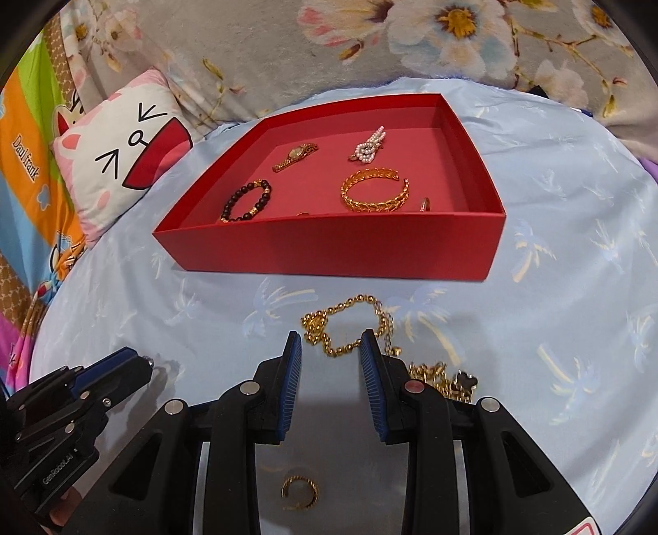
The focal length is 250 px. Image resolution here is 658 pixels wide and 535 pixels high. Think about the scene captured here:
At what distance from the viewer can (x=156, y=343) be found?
161 millimetres

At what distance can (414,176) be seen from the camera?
205mm

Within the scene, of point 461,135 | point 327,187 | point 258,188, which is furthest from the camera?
point 258,188

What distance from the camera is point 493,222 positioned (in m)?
0.10

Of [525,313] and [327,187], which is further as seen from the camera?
[327,187]

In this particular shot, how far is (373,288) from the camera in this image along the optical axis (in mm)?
147

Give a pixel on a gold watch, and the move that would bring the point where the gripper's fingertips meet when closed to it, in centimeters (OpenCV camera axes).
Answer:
[294,157], offset (-4.3, -17.7, 14.4)

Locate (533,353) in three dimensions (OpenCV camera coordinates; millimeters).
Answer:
(104, 39, 96)

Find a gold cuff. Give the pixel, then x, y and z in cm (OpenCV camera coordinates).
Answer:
(374, 191), at (3.7, -7.1, 20.4)

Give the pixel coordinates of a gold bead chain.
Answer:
(350, 325)

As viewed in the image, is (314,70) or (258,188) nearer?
(258,188)

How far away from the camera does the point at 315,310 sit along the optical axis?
0.15 m

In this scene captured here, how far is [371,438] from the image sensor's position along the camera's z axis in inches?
3.80

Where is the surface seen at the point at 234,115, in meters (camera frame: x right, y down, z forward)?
(-0.224, -0.376, 0.475)

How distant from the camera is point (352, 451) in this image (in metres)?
0.10

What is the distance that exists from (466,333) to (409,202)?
0.369 ft

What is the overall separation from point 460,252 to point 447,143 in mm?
182

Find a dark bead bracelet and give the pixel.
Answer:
(247, 202)

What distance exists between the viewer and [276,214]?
0.719 ft

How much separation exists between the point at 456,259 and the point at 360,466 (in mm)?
111

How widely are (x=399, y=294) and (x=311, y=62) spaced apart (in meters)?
0.46

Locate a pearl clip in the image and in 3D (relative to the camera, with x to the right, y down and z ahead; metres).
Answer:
[368, 146], at (0.040, -0.136, 0.241)

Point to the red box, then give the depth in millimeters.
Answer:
(329, 251), 140 millimeters
